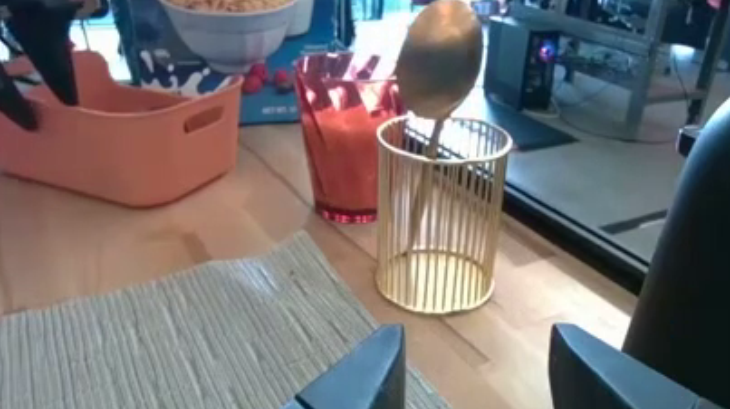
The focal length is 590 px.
[request] Does the spoon near (441,58) lie closer than 0.09 metres to the tips of the claw? Answer in JSON.
[reply] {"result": false}
